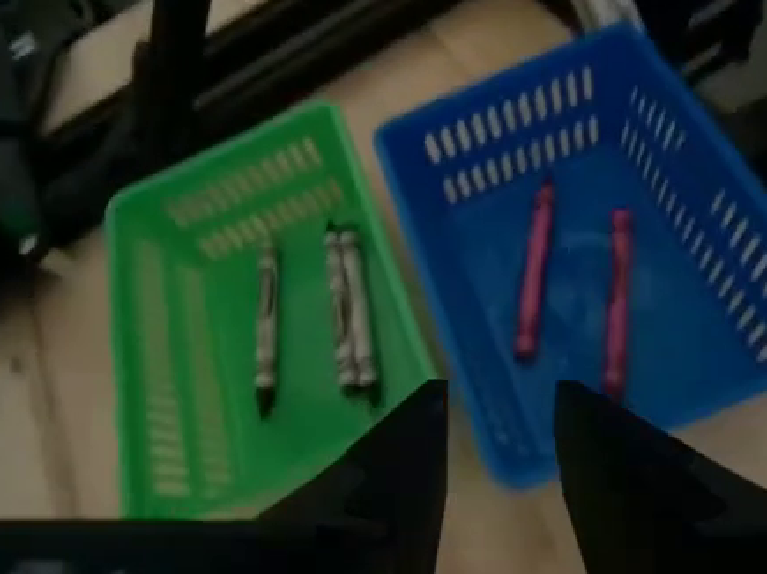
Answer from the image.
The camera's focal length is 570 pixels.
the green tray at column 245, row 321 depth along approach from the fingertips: 15.3 cm
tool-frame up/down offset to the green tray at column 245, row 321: down 4.2 cm
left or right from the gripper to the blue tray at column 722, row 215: right
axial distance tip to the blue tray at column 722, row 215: 9.8 cm
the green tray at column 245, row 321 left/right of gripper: left
